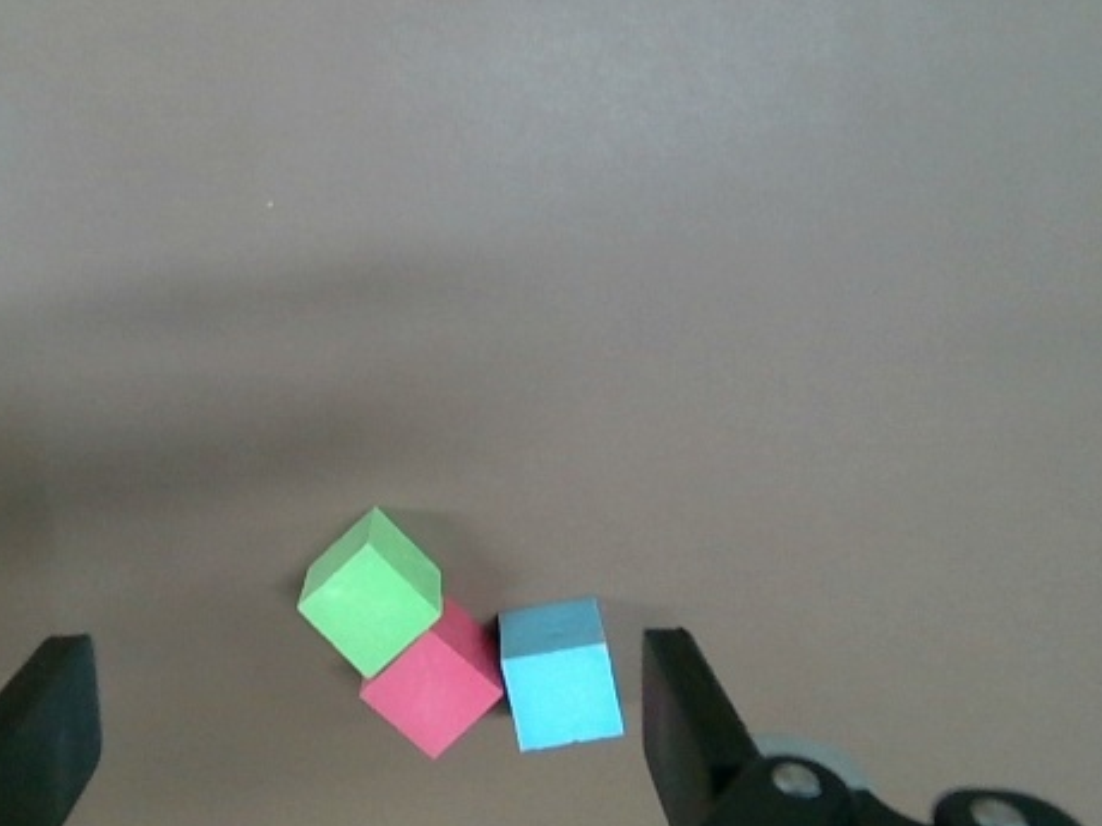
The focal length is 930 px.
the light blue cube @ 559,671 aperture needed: 62 mm
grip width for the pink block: 77 mm
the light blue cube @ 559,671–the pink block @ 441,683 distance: 68 mm
